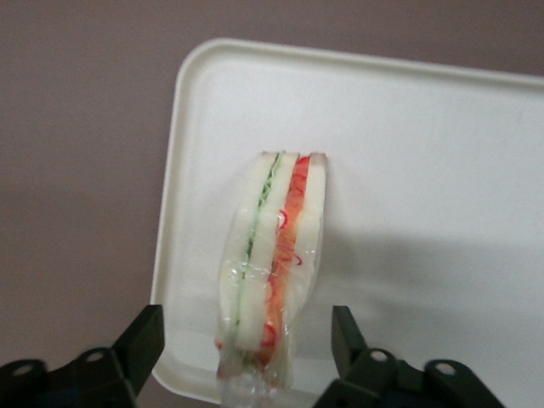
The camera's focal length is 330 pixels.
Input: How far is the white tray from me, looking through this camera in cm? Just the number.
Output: 22.8
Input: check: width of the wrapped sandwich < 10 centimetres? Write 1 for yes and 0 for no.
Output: 1
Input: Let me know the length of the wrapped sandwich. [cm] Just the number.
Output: 13.8
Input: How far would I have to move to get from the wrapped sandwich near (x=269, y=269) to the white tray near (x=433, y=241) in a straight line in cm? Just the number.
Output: 12.9
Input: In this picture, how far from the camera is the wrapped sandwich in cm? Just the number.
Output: 16.7
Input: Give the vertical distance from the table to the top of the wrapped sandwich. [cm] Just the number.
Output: 9.4
